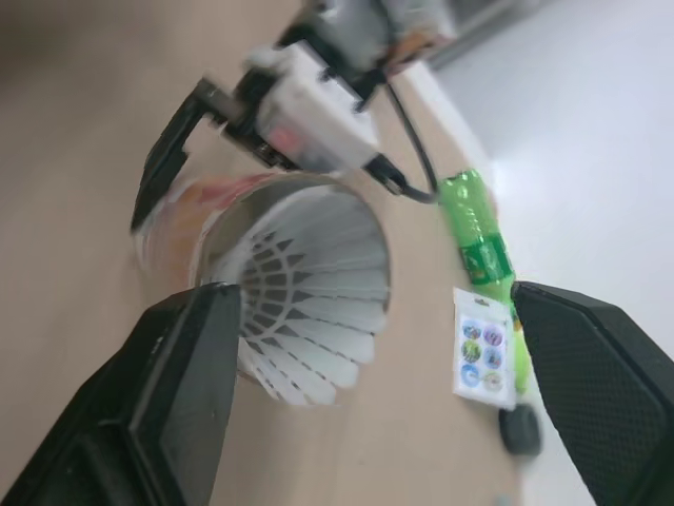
Prompt: Pixel (470,155) and pixel (278,159): which is further from the camera? Return JSON.
Response: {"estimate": "pixel (470,155)"}

Prompt: Which of pixel (207,489) and pixel (281,136) is at the greater distance from the camera? Return JSON.
Response: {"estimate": "pixel (281,136)"}

Prompt: How far is pixel (658,380) from me, looking through this camera? Answer in m. Return JSON.
Response: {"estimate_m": 0.060}

Prompt: Answer this for the image: pixel (631,344) closer to the camera than pixel (450,308)? Return JSON.
Response: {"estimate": true}

Prompt: What is the distance between pixel (281,136) and pixel (450,308), measured point to point? Answer in m. Return JSON.
Response: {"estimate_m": 0.395}

